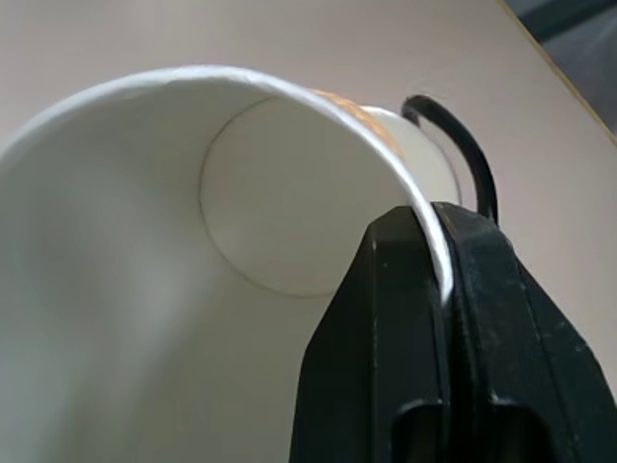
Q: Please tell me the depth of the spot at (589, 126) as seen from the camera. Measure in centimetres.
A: Around 30.4 centimetres.
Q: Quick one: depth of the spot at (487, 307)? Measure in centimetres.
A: Somewhere near 6.6 centimetres.
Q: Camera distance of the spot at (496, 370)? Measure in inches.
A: Estimated at 2.4 inches.
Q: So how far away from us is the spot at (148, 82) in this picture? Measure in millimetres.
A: Depth: 72 millimetres.
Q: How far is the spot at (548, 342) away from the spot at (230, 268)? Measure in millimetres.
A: 104 millimetres or so.
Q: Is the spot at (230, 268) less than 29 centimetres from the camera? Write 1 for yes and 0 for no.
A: 1
